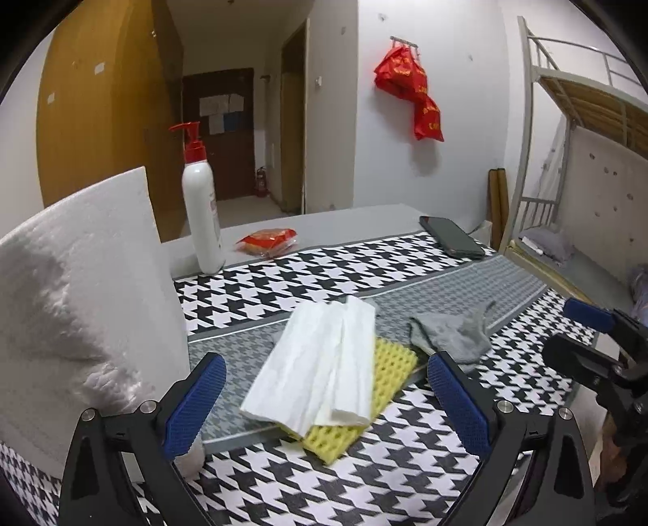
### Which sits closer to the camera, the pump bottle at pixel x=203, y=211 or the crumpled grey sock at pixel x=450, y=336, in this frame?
The crumpled grey sock

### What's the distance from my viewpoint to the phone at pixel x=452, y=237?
Approx. 39.8 cm

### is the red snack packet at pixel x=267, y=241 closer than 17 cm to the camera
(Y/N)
N

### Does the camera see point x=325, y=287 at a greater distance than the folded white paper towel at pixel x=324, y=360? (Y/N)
Y

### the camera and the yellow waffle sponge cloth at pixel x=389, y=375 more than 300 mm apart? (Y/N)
N

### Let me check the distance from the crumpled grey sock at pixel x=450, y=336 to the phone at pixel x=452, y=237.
Approx. 27.2 cm

